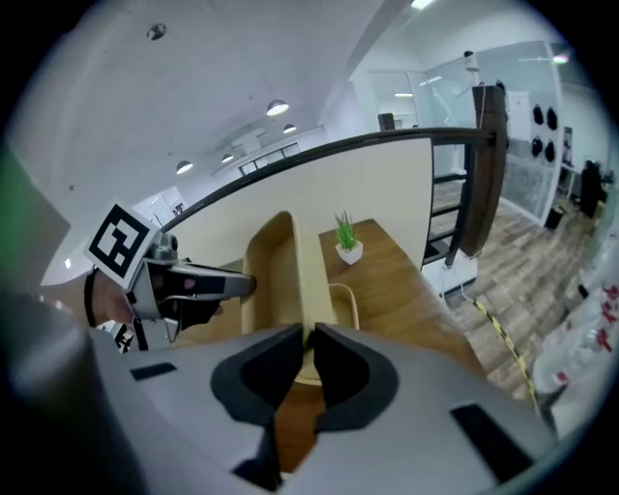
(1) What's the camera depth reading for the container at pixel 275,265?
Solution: Looks like 19.5 cm.
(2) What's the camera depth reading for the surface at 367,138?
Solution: Looks like 38.7 cm.
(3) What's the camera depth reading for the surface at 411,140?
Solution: Looks like 35.0 cm.
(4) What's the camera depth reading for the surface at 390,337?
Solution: Looks like 20.8 cm.
